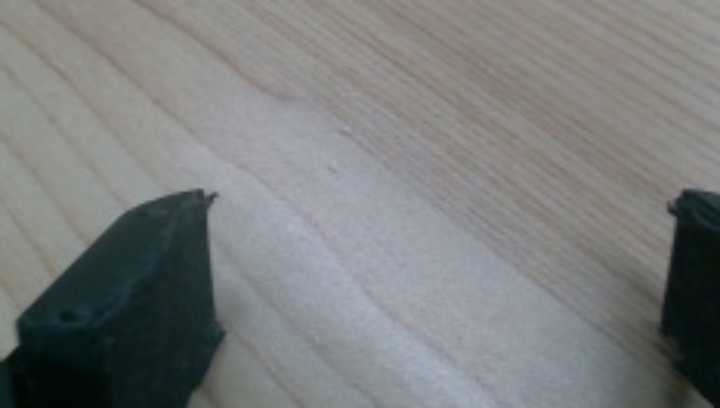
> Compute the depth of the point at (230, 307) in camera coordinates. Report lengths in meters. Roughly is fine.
0.11 meters
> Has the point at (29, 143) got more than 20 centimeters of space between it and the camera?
no
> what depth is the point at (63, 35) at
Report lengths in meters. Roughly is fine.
0.13 meters
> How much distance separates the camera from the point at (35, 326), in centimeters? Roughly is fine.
6 centimeters
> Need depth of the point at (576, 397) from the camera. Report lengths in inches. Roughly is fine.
4 inches
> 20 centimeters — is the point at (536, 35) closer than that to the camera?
yes
